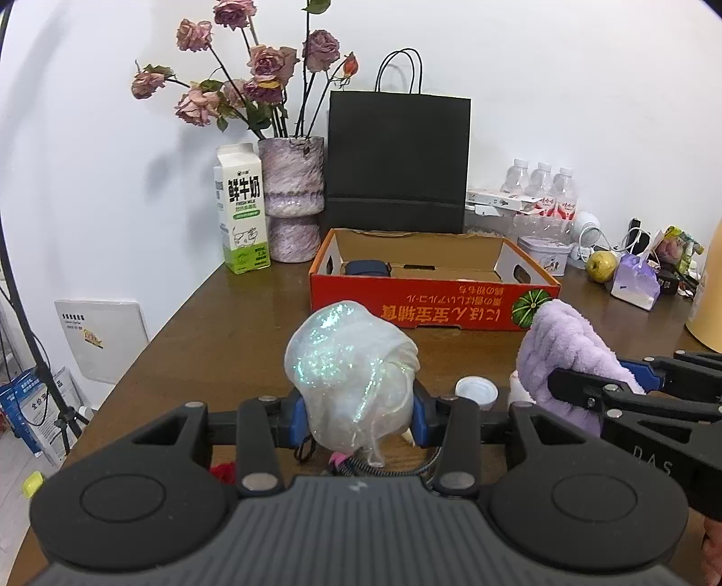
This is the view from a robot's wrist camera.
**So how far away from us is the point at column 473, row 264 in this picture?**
That's 60.6 centimetres.

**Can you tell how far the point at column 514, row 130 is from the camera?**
The depth is 60.9 centimetres.

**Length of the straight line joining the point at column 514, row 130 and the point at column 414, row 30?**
Somewhere around 30.4 centimetres.

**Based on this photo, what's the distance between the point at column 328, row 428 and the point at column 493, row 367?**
The distance is about 29.1 centimetres.

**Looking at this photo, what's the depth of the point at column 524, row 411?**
Somewhere near 9.1 centimetres.

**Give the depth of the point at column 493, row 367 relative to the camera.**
Somewhere near 35.0 centimetres.

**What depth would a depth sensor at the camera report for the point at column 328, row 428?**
It's roughly 11.0 centimetres from the lens.

